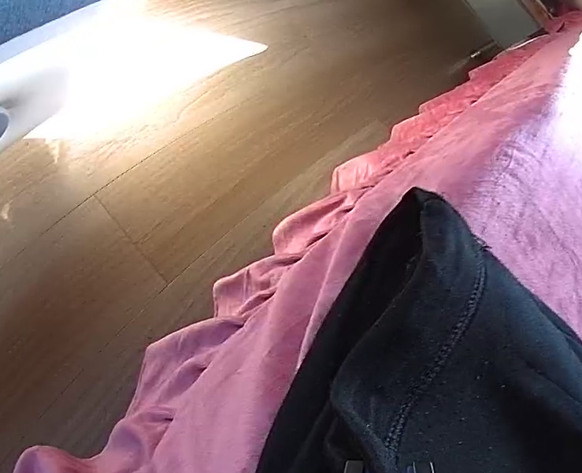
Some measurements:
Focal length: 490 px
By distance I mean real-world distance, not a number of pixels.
Q1. Pixel (470,135) to pixel (155,322), how far? A rough figure will do. Use a full sentence.
A1. Pixel (470,135) and pixel (155,322) are 0.45 metres apart.

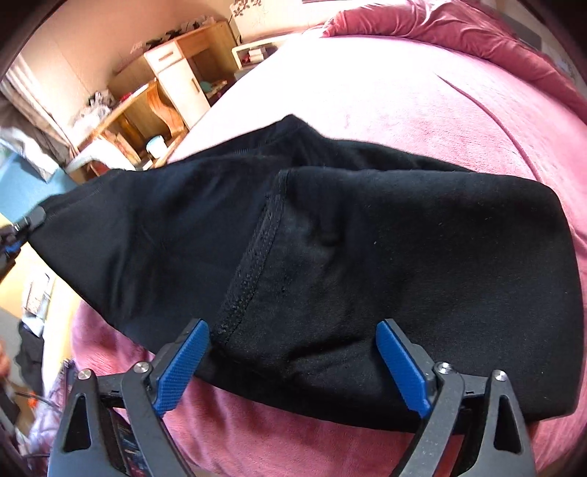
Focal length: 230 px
Q2. Pixel (254,261) to pixel (345,356), how far? A rough figure will do. Use a full sentence.
A2. Pixel (254,261) and pixel (345,356) are 0.07 metres apart.

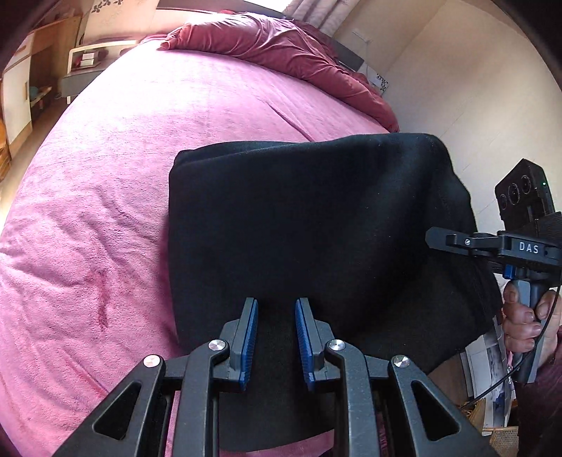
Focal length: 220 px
Q3. Pixel (130,320) to pixel (309,347), how far? A rough figure will do. Use a full sentence.
A3. Pixel (130,320) and pixel (309,347) are 0.14 metres apart.

